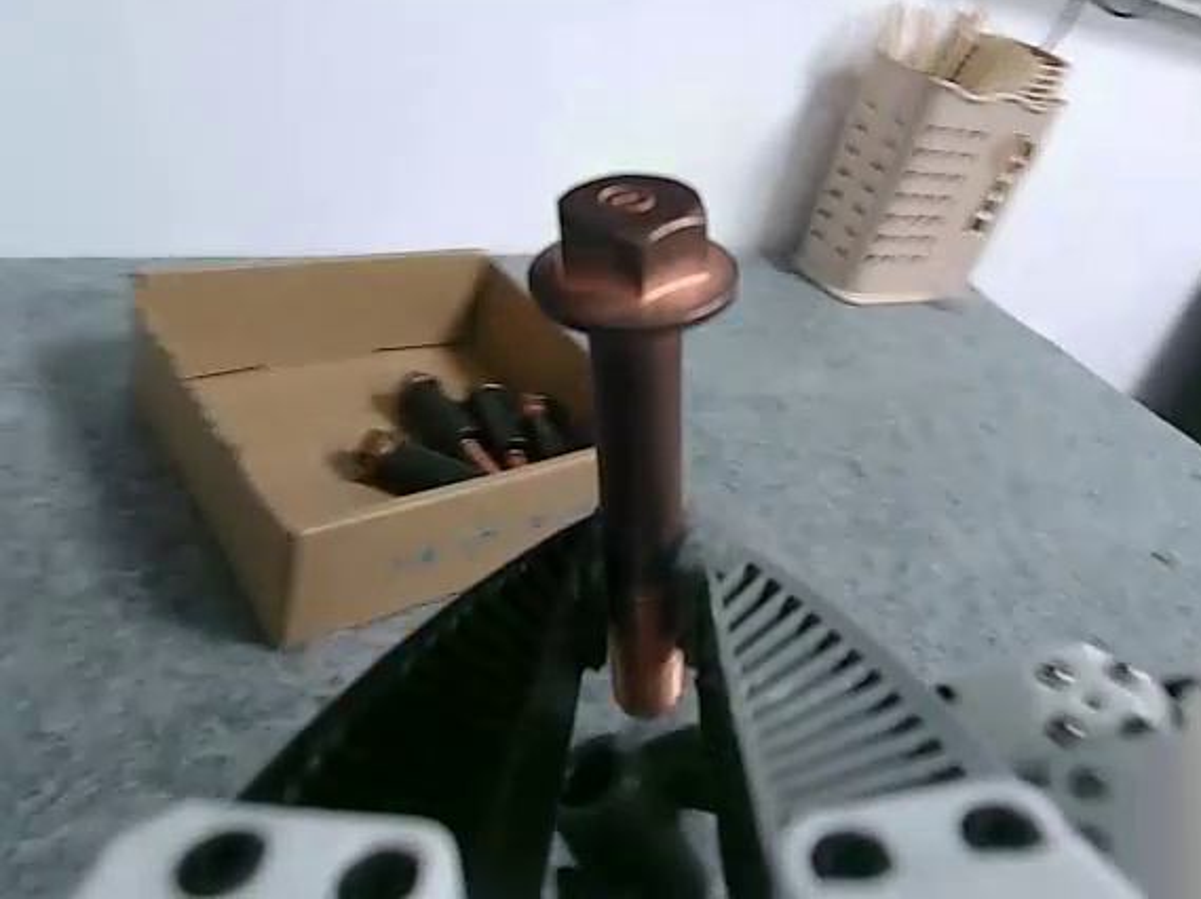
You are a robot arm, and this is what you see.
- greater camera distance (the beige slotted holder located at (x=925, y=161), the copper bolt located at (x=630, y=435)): the beige slotted holder
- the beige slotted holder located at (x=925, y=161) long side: 20 cm
